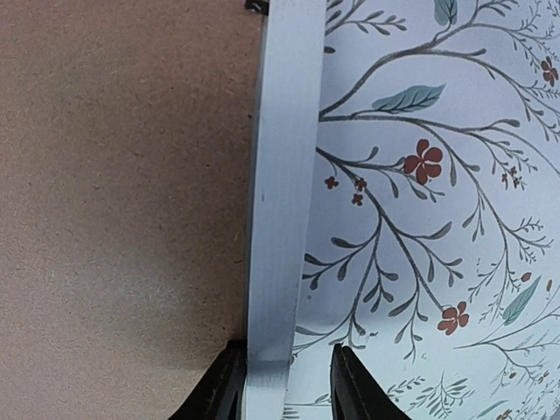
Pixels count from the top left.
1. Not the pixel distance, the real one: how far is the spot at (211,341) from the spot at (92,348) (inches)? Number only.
2.0
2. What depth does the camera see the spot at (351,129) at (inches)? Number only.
3.6
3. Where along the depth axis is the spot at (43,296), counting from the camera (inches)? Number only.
3.3
